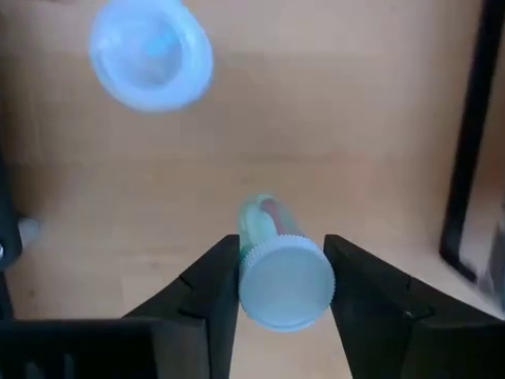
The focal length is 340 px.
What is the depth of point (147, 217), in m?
0.173
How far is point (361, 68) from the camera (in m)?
0.156
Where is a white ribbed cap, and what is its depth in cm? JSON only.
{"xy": [287, 283], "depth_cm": 9.2}
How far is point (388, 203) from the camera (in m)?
0.177
